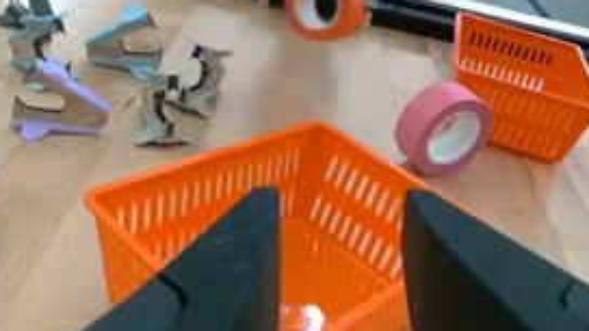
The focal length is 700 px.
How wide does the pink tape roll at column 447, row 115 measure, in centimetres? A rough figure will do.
around 6 cm
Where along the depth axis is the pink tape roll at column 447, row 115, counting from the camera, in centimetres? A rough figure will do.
around 45 cm
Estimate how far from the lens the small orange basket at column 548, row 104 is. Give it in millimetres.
around 513 mm
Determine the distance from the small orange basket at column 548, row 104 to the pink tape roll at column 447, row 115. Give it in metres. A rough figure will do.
around 0.11 m
